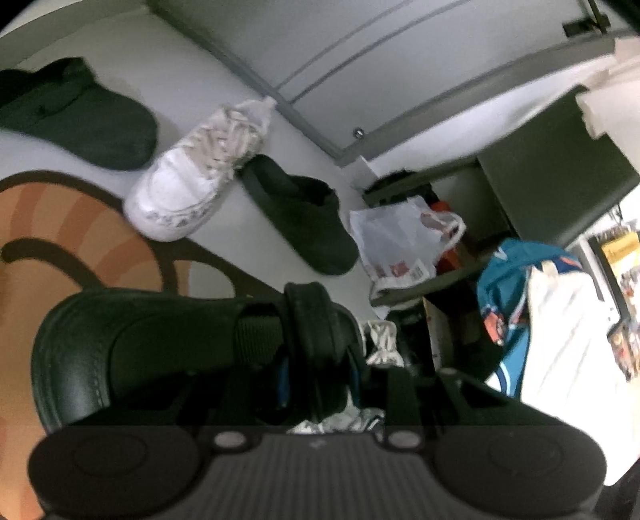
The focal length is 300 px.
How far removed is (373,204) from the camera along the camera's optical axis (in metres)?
0.90

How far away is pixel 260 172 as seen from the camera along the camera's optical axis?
0.47 m

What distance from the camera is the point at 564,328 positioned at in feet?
1.08

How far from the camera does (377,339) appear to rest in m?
0.43

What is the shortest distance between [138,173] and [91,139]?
0.291 feet

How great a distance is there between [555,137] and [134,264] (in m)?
0.86

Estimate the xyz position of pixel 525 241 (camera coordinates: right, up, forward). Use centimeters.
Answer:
(43.4, 7.5, 51.4)

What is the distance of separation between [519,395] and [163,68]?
2.722 feet

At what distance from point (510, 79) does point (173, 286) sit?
873mm

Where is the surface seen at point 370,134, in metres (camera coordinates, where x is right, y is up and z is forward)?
(0.137, 0.394, 0.748)

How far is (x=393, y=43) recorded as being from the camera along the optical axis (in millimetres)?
524

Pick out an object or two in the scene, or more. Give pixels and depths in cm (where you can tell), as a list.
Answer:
- black chunky clog [160, 343]
- low dark shelf [551, 168]: 48.5 cm
- dark green clog [304, 216]: 47.7 cm
- white sneaker [192, 191]: 31.8 cm
- white plastic bag [399, 243]: 66.0 cm

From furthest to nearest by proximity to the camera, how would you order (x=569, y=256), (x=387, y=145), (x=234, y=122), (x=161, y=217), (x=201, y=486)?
1. (x=387, y=145)
2. (x=569, y=256)
3. (x=234, y=122)
4. (x=161, y=217)
5. (x=201, y=486)

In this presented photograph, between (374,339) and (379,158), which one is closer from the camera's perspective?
(374,339)

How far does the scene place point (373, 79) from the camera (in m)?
0.61

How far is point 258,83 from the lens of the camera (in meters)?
0.61

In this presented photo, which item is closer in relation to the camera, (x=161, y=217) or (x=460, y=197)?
(x=161, y=217)

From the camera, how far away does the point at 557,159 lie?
1.551 feet
